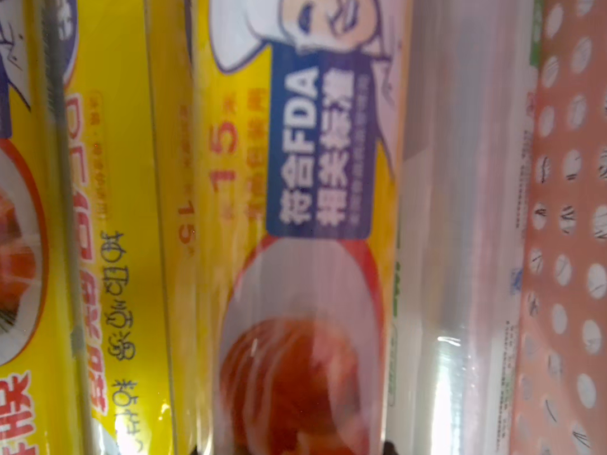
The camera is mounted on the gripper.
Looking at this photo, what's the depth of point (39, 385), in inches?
4.9 inches
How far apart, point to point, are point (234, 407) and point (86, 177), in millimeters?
80 millimeters
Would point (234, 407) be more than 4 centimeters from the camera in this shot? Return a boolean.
true
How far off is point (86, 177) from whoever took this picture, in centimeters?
10.9 centimeters
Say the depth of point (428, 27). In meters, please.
0.129 meters
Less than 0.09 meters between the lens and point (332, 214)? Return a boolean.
true
